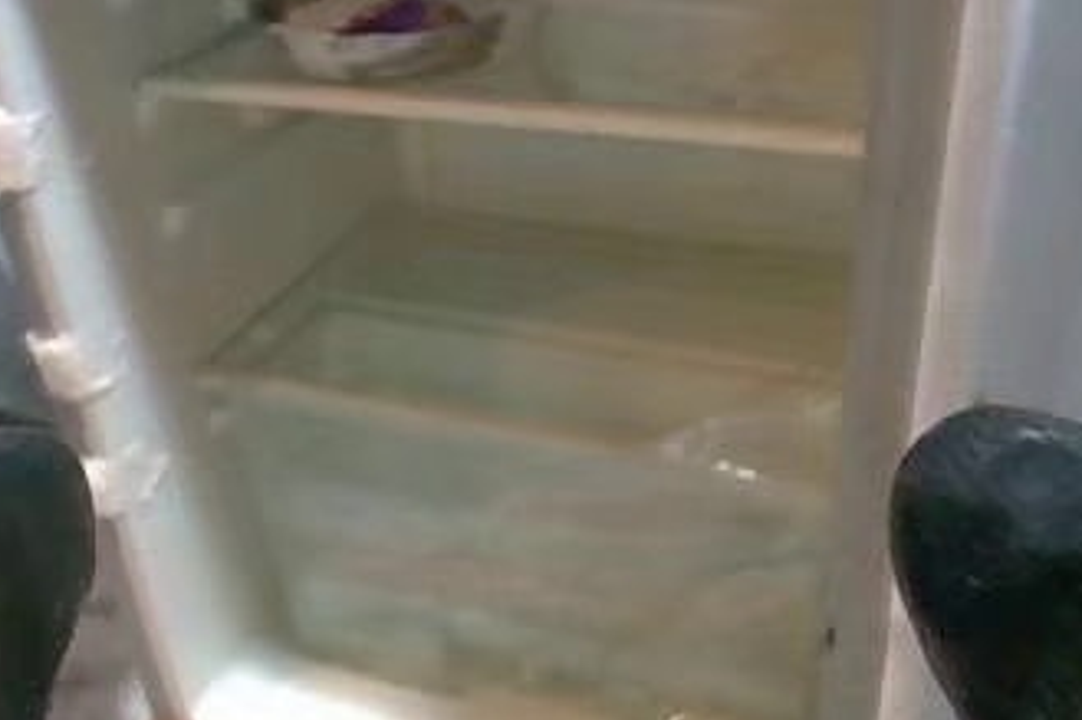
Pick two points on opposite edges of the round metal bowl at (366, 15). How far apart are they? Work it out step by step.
Physical size ≈ 12.6 cm
Edge pixels: (265, 23), (514, 4)
Size in pixels = sqrt((514 - 265)^2 + (23 - 4)^2) = 250 px
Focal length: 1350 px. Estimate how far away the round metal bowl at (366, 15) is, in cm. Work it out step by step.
Distance = focal length * physical size / size in pixels = 1350 * 12.6 / 250 = 68.0 cm
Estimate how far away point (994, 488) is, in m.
0.09
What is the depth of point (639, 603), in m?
0.74
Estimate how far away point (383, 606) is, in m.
0.85
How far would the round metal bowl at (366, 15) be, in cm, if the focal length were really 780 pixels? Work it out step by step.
Distance = focal length * physical size / size in pixels = 780 * 12.6 / 250 = 39.3 cm
